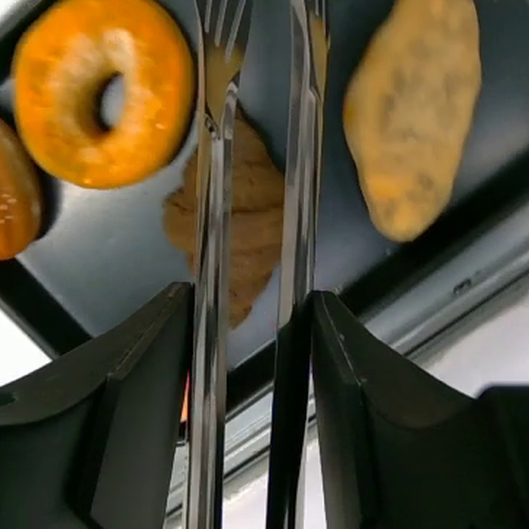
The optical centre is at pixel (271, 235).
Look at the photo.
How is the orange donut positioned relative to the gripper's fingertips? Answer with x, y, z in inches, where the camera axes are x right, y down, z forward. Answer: (-3.2, -3.8, 6.0)
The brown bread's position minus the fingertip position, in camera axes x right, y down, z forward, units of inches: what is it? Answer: (-0.1, -1.0, 5.0)
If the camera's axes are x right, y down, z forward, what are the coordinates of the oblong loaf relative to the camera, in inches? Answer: (2.7, -2.6, 10.7)
